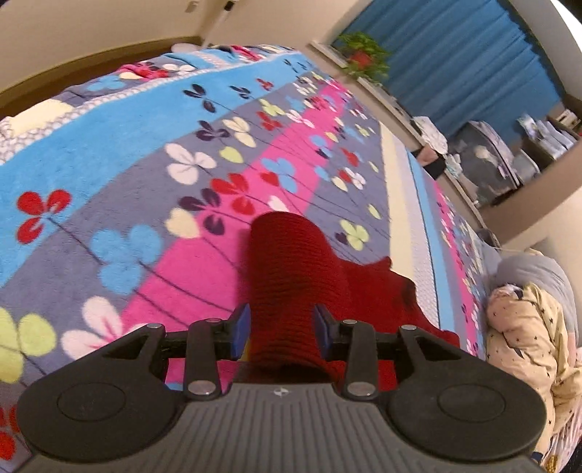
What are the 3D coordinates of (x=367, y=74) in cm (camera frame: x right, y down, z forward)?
(61.4, -123.7, 163.5)

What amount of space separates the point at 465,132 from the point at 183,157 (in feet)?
8.21

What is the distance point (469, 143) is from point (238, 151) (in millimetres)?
2223

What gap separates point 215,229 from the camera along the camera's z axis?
0.30 meters

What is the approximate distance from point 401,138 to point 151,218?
1883mm

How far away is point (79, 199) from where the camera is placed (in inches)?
8.12

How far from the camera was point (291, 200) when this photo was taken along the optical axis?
415 mm

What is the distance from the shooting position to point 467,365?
6.0cm

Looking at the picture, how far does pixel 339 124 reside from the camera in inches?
30.38

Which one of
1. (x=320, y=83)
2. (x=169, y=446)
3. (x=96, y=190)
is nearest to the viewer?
(x=169, y=446)

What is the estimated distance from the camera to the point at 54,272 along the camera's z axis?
16.4cm

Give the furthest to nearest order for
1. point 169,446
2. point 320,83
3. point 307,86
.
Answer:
point 320,83
point 307,86
point 169,446

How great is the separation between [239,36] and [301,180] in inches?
64.75

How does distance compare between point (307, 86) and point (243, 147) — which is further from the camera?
point (307, 86)

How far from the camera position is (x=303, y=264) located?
25.3 centimetres

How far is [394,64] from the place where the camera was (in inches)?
71.67

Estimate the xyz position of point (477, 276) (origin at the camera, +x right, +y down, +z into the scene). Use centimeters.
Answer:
(93.0, 15.9, 104.5)

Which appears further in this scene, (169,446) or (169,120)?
(169,120)

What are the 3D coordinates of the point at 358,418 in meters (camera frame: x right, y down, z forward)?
(0.017, 0.039, 0.049)

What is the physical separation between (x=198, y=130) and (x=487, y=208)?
2.39m

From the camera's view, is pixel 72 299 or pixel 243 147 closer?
pixel 72 299

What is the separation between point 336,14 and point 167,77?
156.3 cm

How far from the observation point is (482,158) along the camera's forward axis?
5.227 ft
